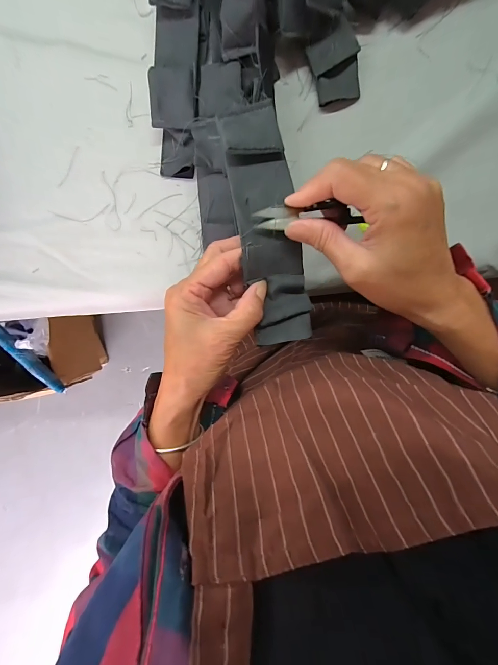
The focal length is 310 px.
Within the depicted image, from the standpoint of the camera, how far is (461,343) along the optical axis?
21.8 cm

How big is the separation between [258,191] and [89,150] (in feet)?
0.827

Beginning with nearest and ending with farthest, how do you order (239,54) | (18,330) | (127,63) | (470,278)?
(470,278), (239,54), (127,63), (18,330)

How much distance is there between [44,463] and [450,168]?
5.542ft

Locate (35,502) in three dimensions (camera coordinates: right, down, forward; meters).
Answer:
(-0.972, 0.774, 1.408)

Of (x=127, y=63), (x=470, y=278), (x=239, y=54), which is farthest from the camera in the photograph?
(x=127, y=63)

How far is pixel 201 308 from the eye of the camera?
220mm

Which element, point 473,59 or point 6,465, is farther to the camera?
point 6,465

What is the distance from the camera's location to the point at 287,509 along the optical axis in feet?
0.519

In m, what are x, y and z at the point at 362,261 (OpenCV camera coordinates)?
(0.072, -0.045, 0.196)

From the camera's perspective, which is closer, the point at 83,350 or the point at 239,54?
the point at 239,54

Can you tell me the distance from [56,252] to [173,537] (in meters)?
0.358

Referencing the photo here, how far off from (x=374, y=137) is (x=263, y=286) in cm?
23.0

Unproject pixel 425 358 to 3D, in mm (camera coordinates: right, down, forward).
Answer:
(160, 23, 281)

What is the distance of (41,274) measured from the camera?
38.5 cm

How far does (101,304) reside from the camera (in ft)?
1.292

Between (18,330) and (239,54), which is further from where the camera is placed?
(18,330)

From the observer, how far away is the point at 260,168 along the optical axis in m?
0.232

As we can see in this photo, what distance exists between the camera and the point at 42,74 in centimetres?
35.1

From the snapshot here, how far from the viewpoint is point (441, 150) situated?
31.8 centimetres

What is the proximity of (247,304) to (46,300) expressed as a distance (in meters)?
0.312

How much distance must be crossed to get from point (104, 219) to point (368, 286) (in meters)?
0.313

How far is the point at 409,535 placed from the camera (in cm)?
14.5
